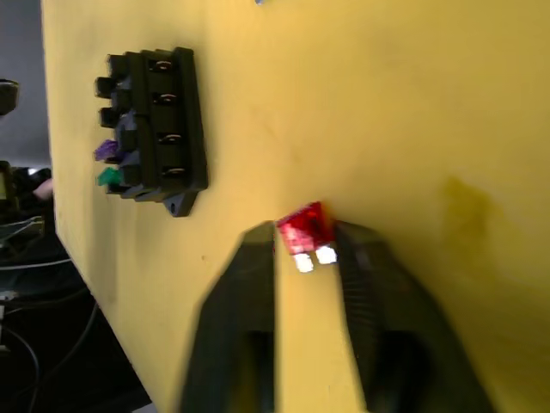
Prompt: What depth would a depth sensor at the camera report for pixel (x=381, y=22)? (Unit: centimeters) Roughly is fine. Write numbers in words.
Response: eight centimetres

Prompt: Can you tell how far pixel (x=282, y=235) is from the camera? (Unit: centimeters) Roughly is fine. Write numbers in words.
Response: eleven centimetres

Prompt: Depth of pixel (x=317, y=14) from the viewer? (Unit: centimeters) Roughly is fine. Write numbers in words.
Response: ten centimetres

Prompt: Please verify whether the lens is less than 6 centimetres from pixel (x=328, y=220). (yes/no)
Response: no

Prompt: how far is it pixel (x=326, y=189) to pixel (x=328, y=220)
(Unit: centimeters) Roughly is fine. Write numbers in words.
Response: one centimetre

